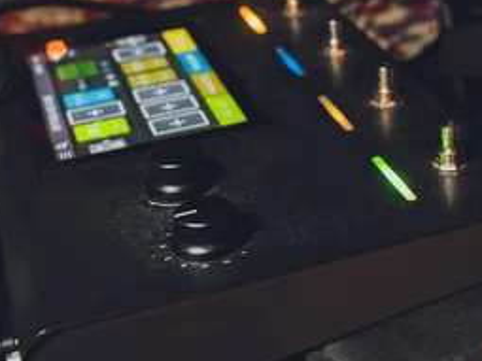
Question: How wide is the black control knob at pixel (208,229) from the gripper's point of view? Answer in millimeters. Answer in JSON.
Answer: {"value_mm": 27}

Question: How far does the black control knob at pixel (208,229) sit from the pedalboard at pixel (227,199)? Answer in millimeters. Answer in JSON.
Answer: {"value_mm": 42}

